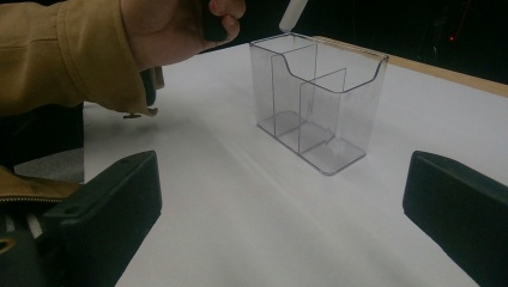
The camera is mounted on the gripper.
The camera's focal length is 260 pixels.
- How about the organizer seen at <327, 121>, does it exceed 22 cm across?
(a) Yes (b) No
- (b)
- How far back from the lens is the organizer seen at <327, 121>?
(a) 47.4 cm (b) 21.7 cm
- (b)
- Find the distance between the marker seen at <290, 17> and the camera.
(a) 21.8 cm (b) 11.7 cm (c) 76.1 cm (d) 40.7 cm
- (a)
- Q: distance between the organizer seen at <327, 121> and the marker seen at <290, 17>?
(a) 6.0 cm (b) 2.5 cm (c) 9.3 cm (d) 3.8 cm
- (c)
